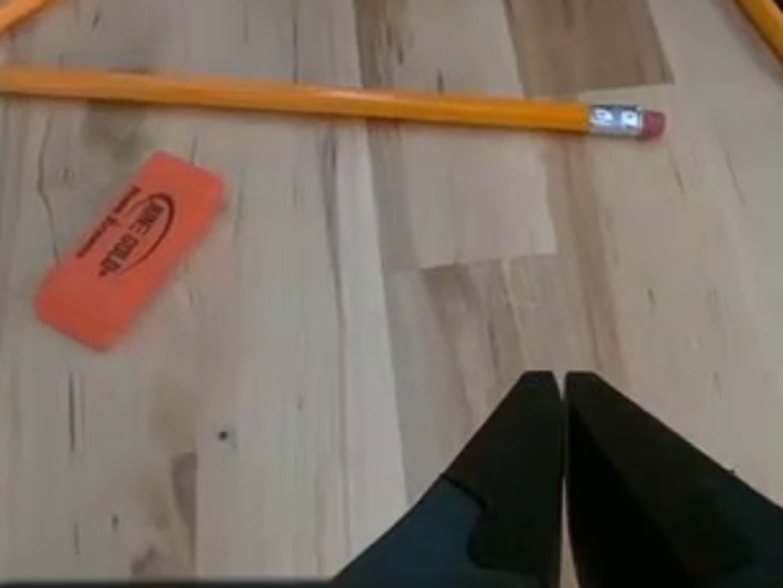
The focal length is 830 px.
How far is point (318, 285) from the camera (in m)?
0.198
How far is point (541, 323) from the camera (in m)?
0.196
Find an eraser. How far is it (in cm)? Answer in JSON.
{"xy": [131, 246], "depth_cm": 19.6}
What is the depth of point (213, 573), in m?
0.167
